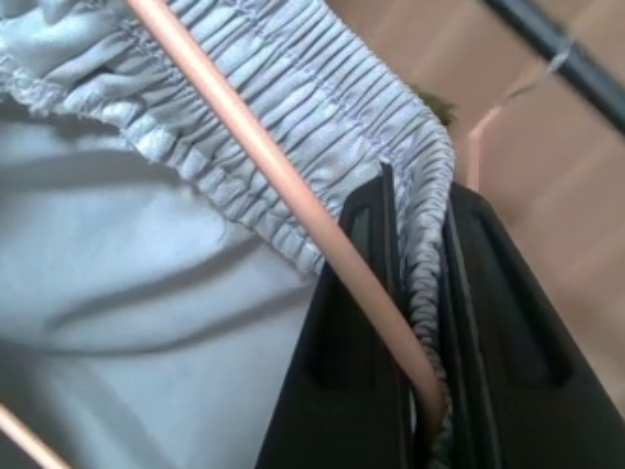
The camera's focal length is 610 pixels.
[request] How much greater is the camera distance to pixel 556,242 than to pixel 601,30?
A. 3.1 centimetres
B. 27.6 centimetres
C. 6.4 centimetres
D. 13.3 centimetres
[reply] D. 13.3 centimetres
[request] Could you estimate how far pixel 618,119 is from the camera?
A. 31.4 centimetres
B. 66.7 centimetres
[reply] A. 31.4 centimetres
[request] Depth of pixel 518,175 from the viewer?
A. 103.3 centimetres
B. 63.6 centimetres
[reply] B. 63.6 centimetres
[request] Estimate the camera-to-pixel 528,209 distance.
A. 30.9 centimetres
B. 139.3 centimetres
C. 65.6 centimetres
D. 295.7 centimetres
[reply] C. 65.6 centimetres
